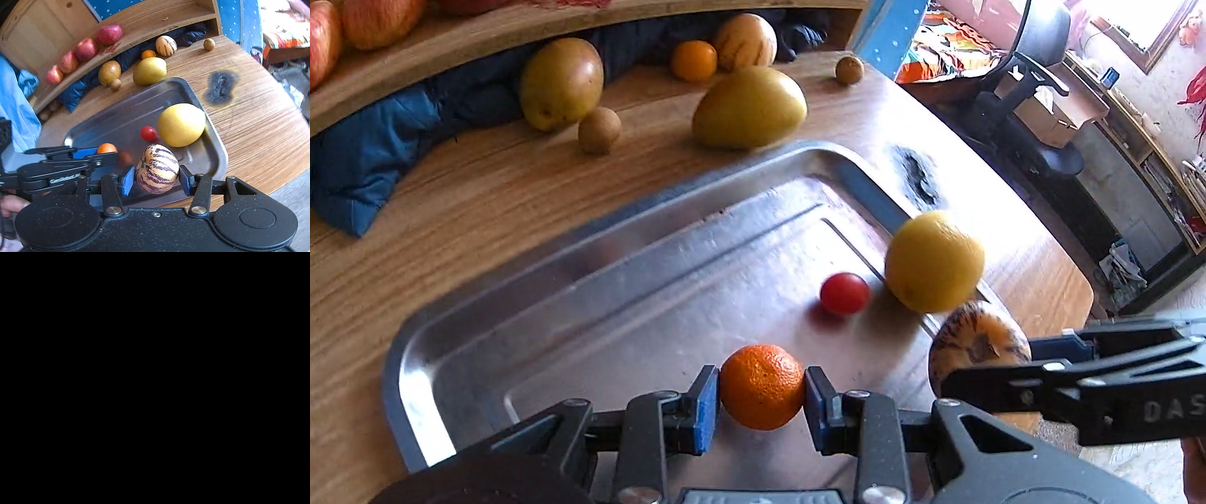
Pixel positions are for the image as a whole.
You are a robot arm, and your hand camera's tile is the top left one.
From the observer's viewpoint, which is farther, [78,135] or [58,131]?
[58,131]

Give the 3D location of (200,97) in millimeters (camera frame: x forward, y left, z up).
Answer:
(229, -73, 60)

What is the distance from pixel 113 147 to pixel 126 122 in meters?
0.066

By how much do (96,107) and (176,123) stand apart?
9.43 inches

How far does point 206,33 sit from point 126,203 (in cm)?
41.7

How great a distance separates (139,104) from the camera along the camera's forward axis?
10.66 inches

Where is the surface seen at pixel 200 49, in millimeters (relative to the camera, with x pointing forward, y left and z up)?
(287, -103, 196)

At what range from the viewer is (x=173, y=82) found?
251 millimetres

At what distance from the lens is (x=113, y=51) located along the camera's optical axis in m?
0.300

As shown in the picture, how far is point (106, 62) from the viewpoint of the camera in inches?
12.47

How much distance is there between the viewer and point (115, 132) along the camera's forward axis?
10.35 inches

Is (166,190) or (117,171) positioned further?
(117,171)

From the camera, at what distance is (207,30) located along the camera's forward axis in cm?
29.3

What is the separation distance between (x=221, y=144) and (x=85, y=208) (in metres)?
0.164

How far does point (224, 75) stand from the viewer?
231 mm

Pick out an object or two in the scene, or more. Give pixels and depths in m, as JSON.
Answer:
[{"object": "striped fruit", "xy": [157, 168], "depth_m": 0.120}]

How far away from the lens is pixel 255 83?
199 millimetres

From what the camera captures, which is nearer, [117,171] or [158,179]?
[158,179]
